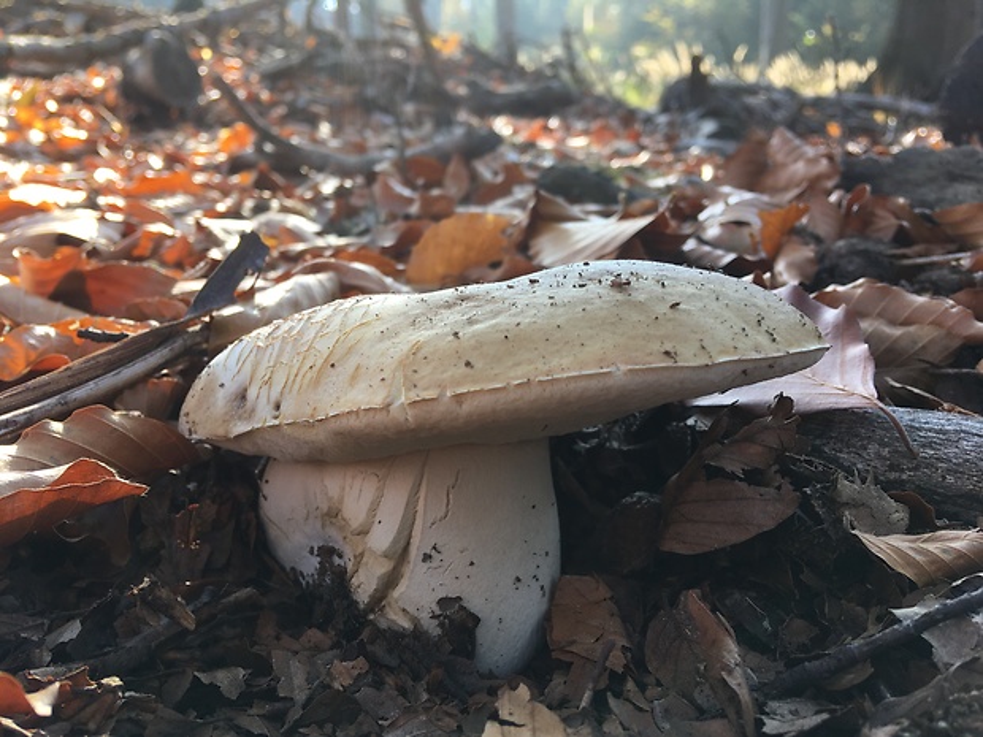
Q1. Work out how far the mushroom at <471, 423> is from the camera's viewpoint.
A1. 23.8 centimetres

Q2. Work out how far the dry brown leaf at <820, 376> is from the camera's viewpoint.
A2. 30.0 centimetres

